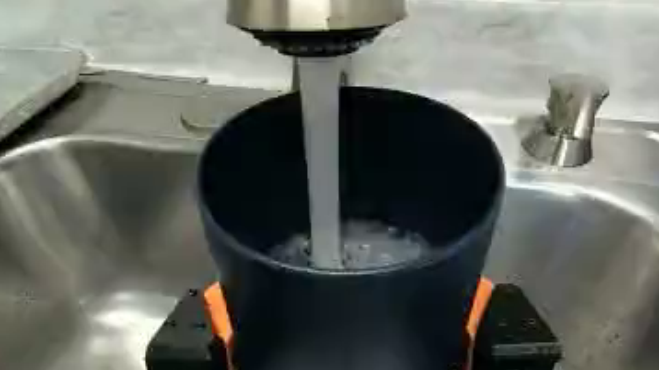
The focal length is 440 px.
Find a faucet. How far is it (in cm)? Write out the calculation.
Pixel: (556, 138)
Endpoints: (552, 164), (576, 75)
Size in the image = √((576 - 552)² + (164 - 75)²) = 92 px
Actual size ≈ 6.8 cm
Distance from the camera = focal length × actual size / size in the image = 440 × 6.8 / 92 = 32.5 cm
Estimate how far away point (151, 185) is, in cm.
39.2
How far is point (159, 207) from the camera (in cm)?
40.4
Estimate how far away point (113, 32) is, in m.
0.45
